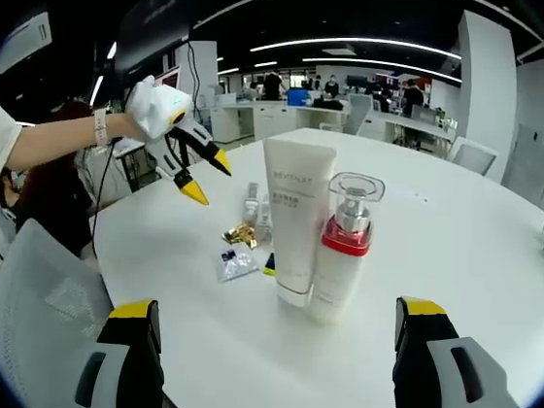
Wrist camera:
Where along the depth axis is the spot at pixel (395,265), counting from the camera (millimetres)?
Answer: 264 mm
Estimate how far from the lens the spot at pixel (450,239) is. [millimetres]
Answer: 292 mm
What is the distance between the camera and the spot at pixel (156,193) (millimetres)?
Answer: 515 mm
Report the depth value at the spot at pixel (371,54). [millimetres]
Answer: 4016 mm
